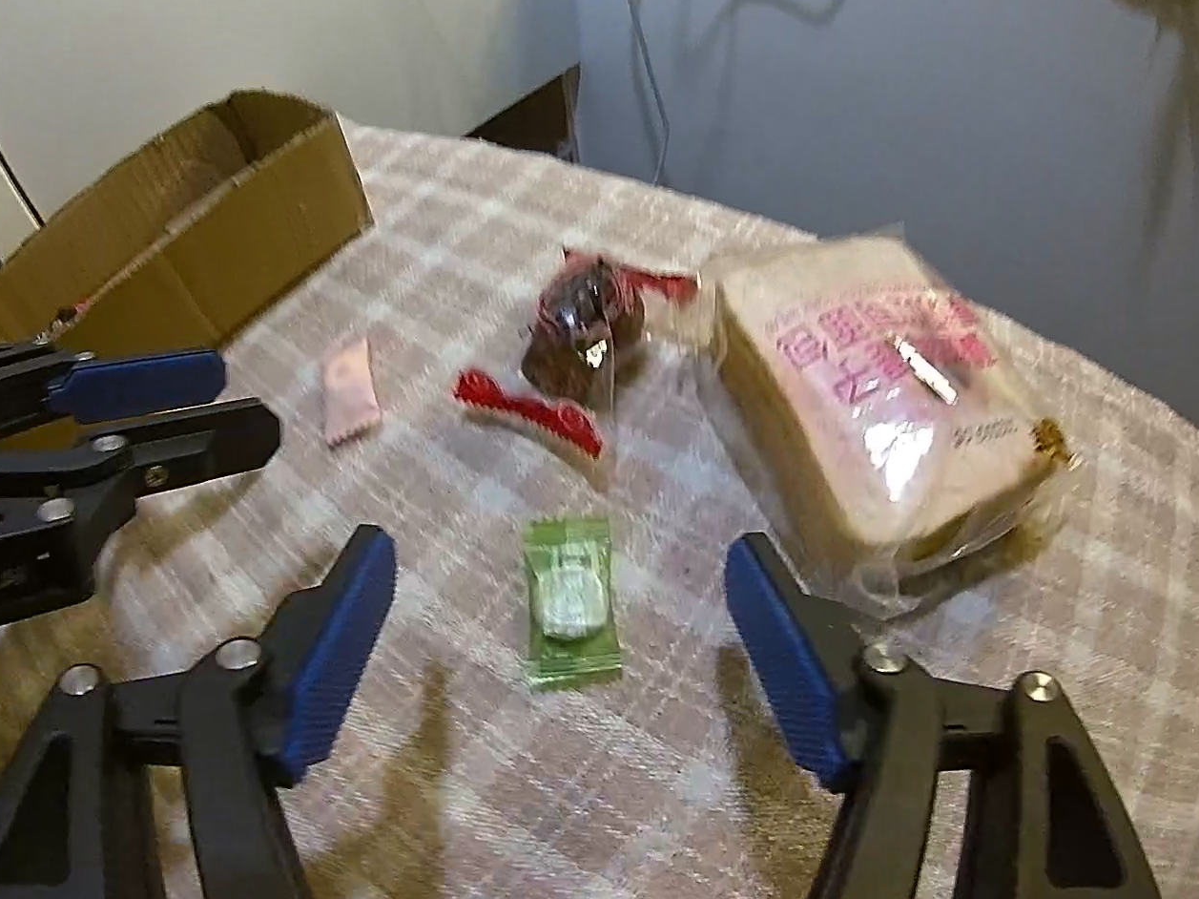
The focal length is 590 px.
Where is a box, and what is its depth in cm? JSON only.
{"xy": [215, 217], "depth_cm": 20.6}
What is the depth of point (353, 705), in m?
0.141
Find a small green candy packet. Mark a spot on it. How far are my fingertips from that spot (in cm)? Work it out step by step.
Where the fingertips would meet: at (558, 549), depth ~ 12.9 cm
Small green candy packet: at (575, 643), depth ~ 14.5 cm
Ahead = object depth - fingertip depth = 14.5 - 12.9 = 1.6 cm
Right of the fingertips ~ 0.5 cm
Down from the fingertips ~ 3.1 cm
Distance = sqrt(ahead**2 + right**2 + down**2) = sqrt(1.6**2 + 0.5**2 + 3.1**2) = 3.5 cm
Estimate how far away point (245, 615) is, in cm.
16.0
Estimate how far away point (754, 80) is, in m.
0.564
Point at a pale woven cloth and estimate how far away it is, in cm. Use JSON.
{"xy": [506, 850], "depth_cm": 11.2}
